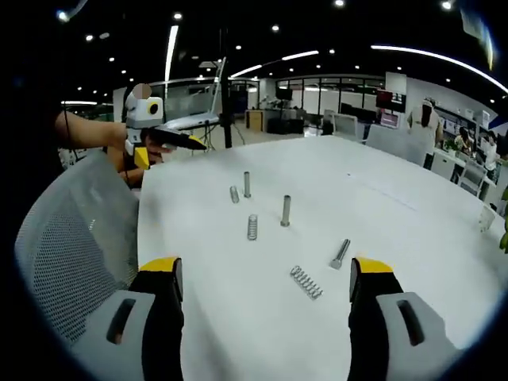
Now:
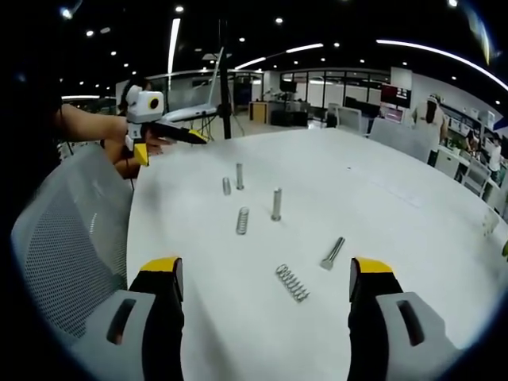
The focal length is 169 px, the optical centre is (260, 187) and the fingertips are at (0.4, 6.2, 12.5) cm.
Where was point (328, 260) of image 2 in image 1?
[337, 260]
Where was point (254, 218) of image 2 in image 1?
[263, 225]
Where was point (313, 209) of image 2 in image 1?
[319, 215]
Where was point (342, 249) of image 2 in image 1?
[348, 250]
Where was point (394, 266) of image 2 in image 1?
[395, 264]
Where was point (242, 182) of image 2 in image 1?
[249, 191]
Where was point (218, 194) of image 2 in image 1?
[226, 202]
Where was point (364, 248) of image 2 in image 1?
[368, 249]
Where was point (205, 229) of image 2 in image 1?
[216, 236]
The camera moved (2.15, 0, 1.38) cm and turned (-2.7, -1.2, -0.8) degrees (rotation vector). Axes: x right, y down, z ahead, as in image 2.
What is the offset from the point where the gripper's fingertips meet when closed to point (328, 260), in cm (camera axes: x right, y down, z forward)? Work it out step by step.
Same point in image 1: (337, 260)
Lens distortion: too large to triangulate
Depth by eye ≈ 19.5 cm
Right of the camera ≈ 8.9 cm
Down from the camera ≈ 9.7 cm
From the fingertips = (right, down, depth) - fingertips = (8.9, 9.7, 19.5) - (0.4, 6.2, 12.5) = (8.5, 3.5, 7.0) cm
If I closed now, would that point be between the fingertips? no
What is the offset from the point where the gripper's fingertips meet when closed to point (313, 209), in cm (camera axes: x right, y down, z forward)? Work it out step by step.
Same point in image 1: (319, 215)
Lens distortion: small
Without the rotation = (319, 215) rotated by (2.7, 1.2, 0.8) degrees = (322, 208)
Shift in x = 322 - 313 = 9 px, too small to triangulate
Depth by eye ≈ 30.2 cm
Right of the camera ≈ 9.9 cm
Down from the camera ≈ 4.3 cm
From the fingertips = (right, down, depth) - fingertips = (9.9, 4.3, 30.2) - (0.4, 6.2, 12.5) = (9.5, -1.9, 17.7) cm
If I closed now, would that point be between the fingertips? no
